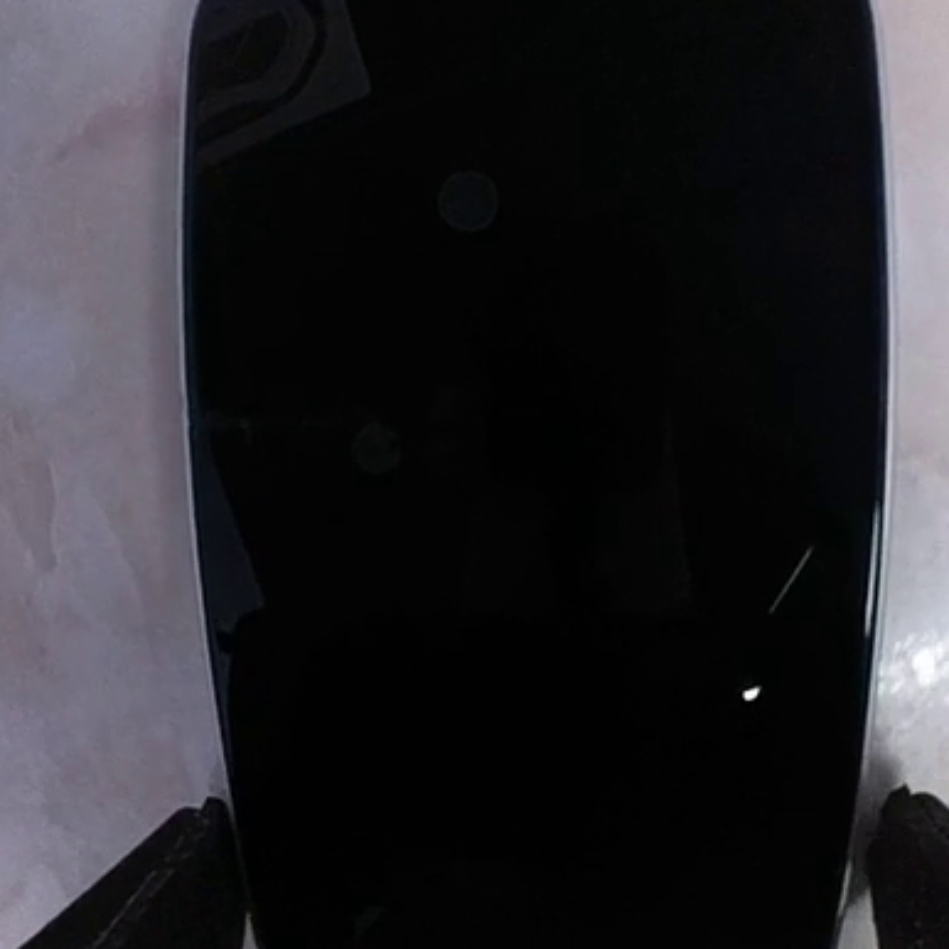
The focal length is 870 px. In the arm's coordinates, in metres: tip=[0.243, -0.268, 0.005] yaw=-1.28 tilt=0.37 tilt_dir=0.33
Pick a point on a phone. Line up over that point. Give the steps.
Phone: pixel (537, 362)
Where the gripper would land: (554, 856)
Gap right in the picture: about -0.001 m
Gap up in the picture: about 0.058 m
Picture right, in the arm's axes = (cos(yaw), sin(yaw)) = (cos(-1.28), sin(-1.28)) = (0.287, -0.958)
Picture up, in the arm's axes = (-sin(yaw), cos(yaw)) = (0.958, 0.287)
Move = gap right * picture right + gap up * picture up = -0.001 * (0.287, -0.958) + 0.058 * (0.958, 0.287) = (0.055, 0.018) m
Goal = tip + move = (0.243, -0.268) + (0.055, 0.018) = (0.298, -0.250) m
Length of the move = sqrt(0.055^2 + 0.018^2) = 0.058 m
Lined up before moving (within 0.02 m)? 0.058 >= 0.02, so no
